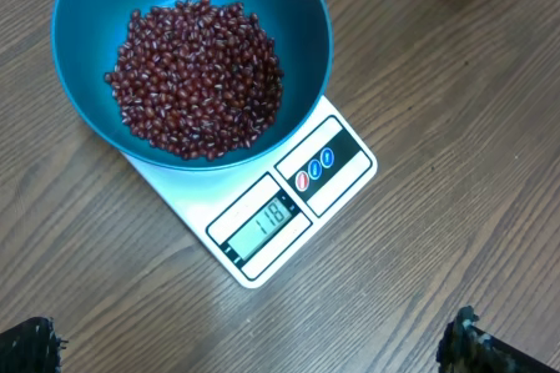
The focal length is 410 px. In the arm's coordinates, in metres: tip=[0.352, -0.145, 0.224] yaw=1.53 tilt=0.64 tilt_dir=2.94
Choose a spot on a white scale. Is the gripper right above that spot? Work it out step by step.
White scale: pixel (256, 207)
Going straight down, the gripper lands at: (219, 290)
Offset right in the image: about 0.025 m
Offset up in the image: about 0.063 m
Image right, in the arm's axes = (cos(yaw), sin(yaw)) = (cos(1.53), sin(1.53)) = (0.041, 0.999)
Image up, in the arm's axes = (-sin(yaw), cos(yaw)) = (-0.999, 0.041)
Move = offset right * image right + offset up * image up = 0.025 * (0.041, 0.999) + 0.063 * (-0.999, 0.041) = (-0.062, 0.028) m
New position = tip + move = (0.352, -0.145) + (-0.062, 0.028) = (0.290, -0.117) m
Length of the move = sqrt((-0.062)^2 + 0.028^2) = 0.068 m
Lined up (within 0.02 m)? 0.068 >= 0.02, so no
